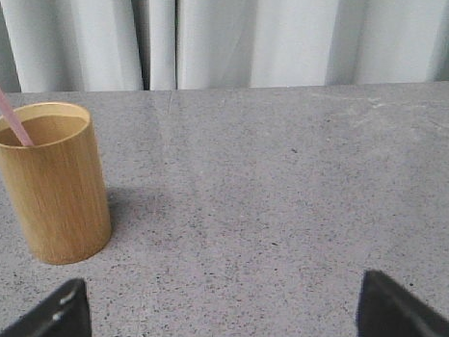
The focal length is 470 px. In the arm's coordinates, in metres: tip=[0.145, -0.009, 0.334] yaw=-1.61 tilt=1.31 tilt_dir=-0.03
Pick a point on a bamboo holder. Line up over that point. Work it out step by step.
Bamboo holder: at (53, 179)
Where the gripper would land: below the picture
Offset right in the picture ≈ -0.150 m
Offset up in the picture ≈ 0.239 m
Picture right, in the arm's axes = (cos(yaw), sin(yaw)) = (cos(-1.61), sin(-1.61)) = (-0.039, -0.999)
Picture up, in the arm's axes = (-sin(yaw), cos(yaw)) = (0.999, -0.039)
Move = offset right · picture right + offset up · picture up = -0.150 · (-0.039, -0.999) + 0.239 · (0.999, -0.039) = (0.245, 0.141) m
Target = tip + move = (0.145, -0.009) + (0.245, 0.141) = (0.390, 0.132) m
Length of the move = √(0.245² + 0.141²) = 0.283 m
Lined up already (within 0.02 m)? 0.283 ≥ 0.02, so no
